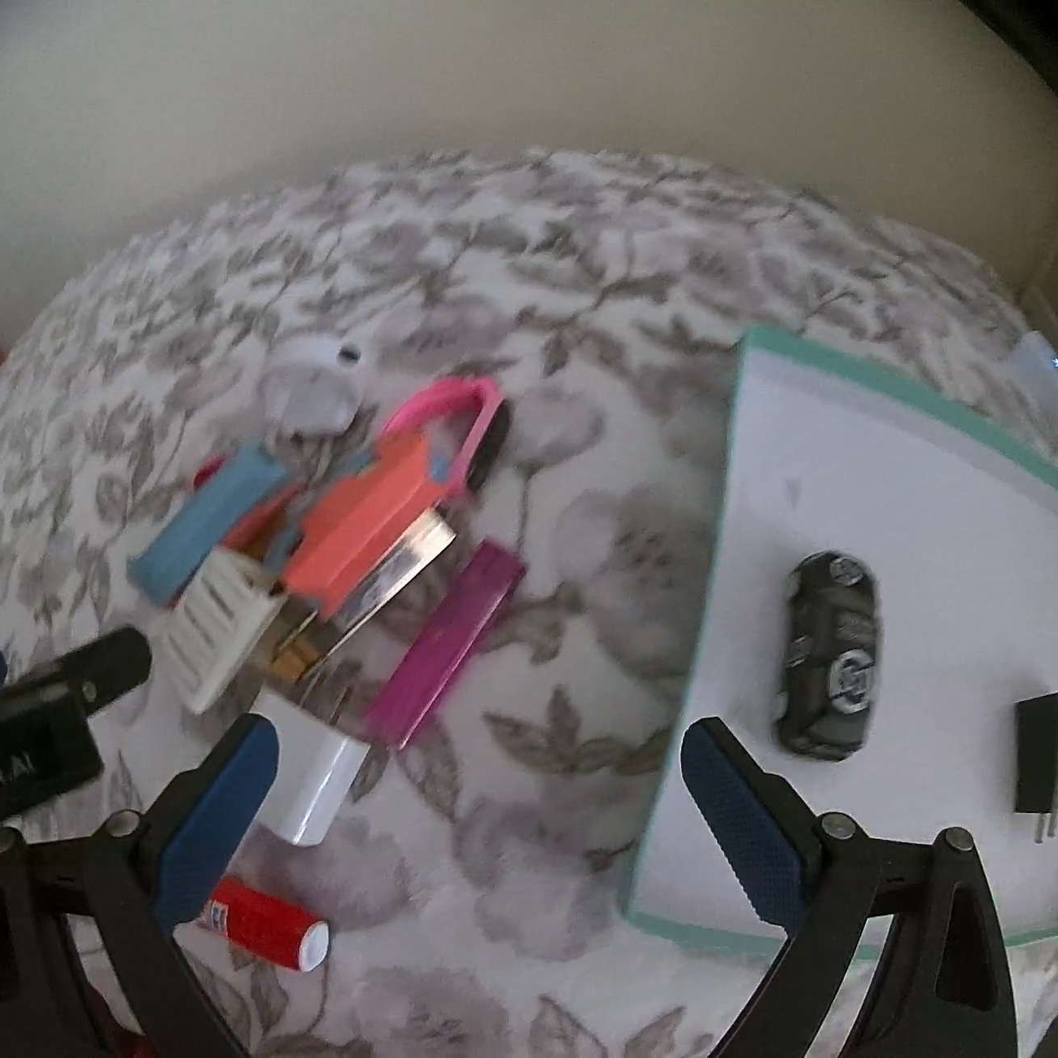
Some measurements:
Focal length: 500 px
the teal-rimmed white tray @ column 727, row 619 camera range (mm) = 164
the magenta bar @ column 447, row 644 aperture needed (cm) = 1.9
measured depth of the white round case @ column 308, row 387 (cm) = 21.1
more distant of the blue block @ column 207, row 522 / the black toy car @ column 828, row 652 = blue block
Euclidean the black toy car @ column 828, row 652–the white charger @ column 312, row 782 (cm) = 17.0
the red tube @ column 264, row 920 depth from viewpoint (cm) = 13.4
